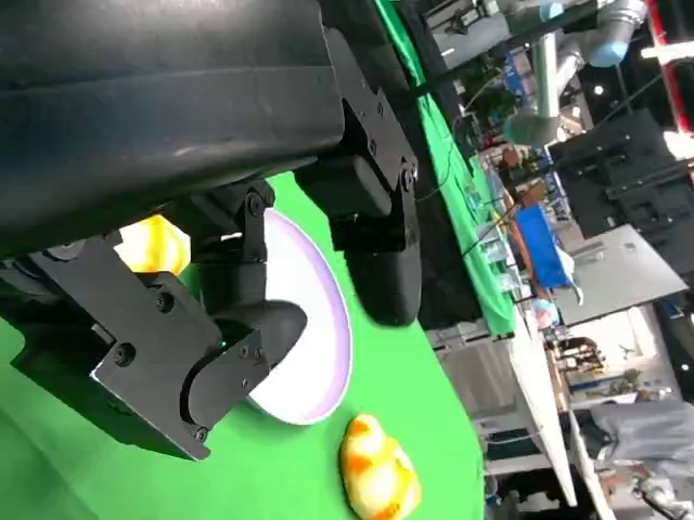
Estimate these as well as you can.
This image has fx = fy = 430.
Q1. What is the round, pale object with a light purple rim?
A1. It is a plate.

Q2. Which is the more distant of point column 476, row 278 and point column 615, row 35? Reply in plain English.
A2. Point column 615, row 35 sits farther back.

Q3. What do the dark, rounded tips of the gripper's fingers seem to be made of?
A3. They seem to be made of black rubber or plastic.

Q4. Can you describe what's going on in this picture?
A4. A black robotic gripper is reaching over a bright green surface that holds a pale round plate and a lumpy yellow and orange item. Behind it is a cluttered workshop or lab, with a robot arm, shelves and other equipment. The background looks tilted because of the camera's angle.

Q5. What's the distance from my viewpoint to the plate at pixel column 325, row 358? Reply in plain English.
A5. 0.43 metres.

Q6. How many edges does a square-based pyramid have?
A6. Eight edges

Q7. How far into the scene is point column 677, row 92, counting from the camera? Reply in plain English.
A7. Looks like 4.29 metres.

